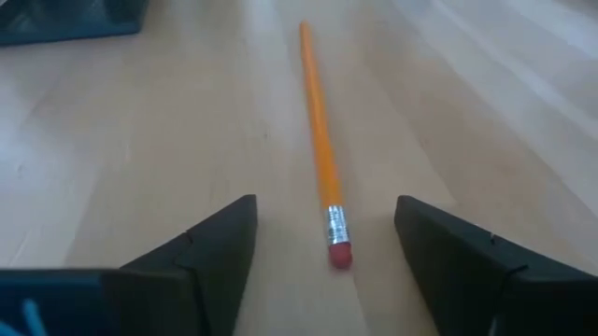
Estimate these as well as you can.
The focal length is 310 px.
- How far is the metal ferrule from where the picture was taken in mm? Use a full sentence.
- The metal ferrule sits 104 mm from the camera.
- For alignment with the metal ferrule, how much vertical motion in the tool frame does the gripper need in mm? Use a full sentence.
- To bring the jaws onto the metal ferrule vertically in the wrist view, the gripper should travel 4 mm up.
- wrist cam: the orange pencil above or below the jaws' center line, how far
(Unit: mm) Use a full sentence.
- On the wrist cam picture, the orange pencil is away from where the fingers aim, vertically, by 1 mm down.
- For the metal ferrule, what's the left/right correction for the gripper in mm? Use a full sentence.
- With respect to the gripper tips, the lateral displacement of the metal ferrule is 2 mm right.
